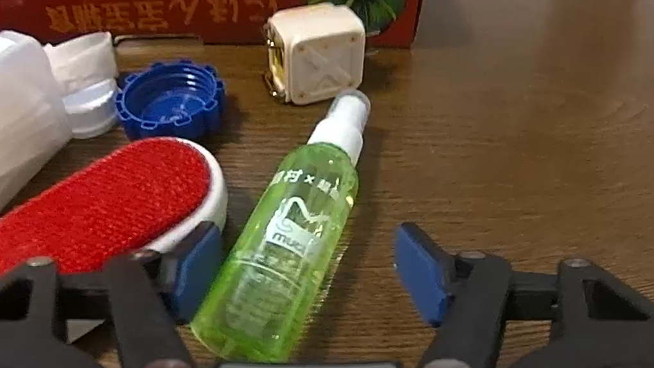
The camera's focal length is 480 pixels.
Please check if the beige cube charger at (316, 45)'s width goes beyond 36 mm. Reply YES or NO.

YES.

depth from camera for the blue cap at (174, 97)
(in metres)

It's 0.241 m away.

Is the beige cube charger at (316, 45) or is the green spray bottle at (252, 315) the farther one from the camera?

That would be the beige cube charger.

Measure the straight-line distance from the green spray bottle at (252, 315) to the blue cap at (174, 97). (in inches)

It's about 5.7 in.

